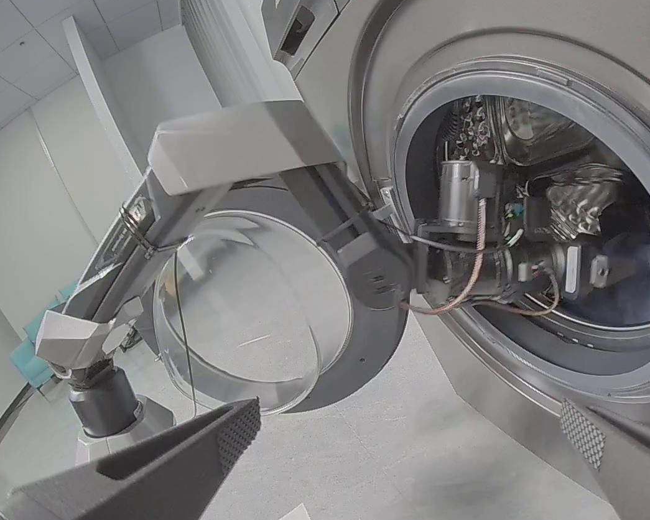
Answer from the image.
Checking: how far is the open door located at (x=239, y=310) from my camera right now? [centimetres] A rough figure will do.
Answer: 50 cm
does the point at (x=391, y=405) sit further than 170 cm away from the lens
Answer: nope
How far would I have to move to get from the open door located at (x=239, y=310) to the point at (x=555, y=459) in a straight line? [centimetres] A rough figure will do.
Answer: 56 cm
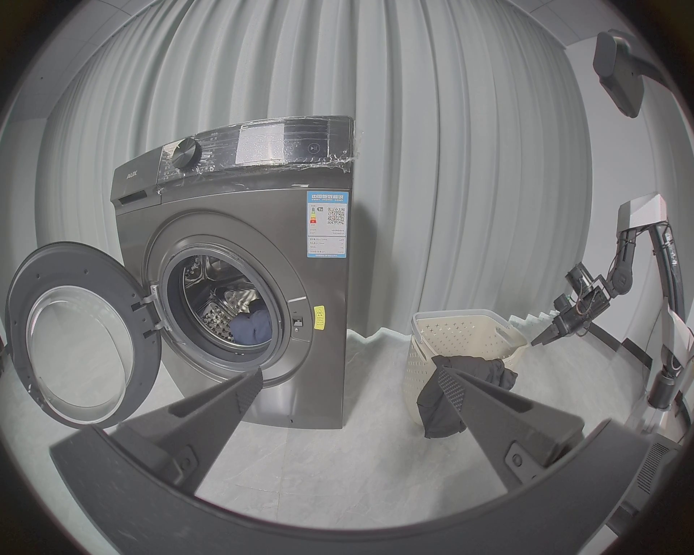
Checking: how far is the point at (x=256, y=236) from my camera right now? [centimetres] A rough figure will do.
Answer: 31 cm
does the blue garment located at (x=251, y=327) sit further than 40 cm away from the lens
Answer: yep
How far would I have to move to get from the point at (x=437, y=261) to the blue garment located at (x=251, y=327) in a straight line? [centimetres] A rough figure will do.
Answer: 91 cm
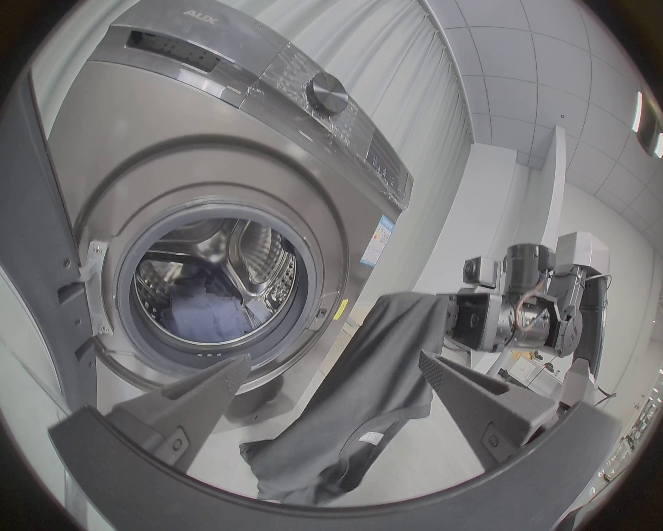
Checking: how far is the point at (x=189, y=273) from my camera right now? [centimetres] A rough figure will do.
Answer: 46 cm
does the point at (x=224, y=274) sit further than 30 cm away from the lens
Answer: yep
How far would I have to move to get from the point at (x=389, y=109) to the point at (x=204, y=322) in a straight line? [centimetres] A rough figure will do.
Answer: 139 cm
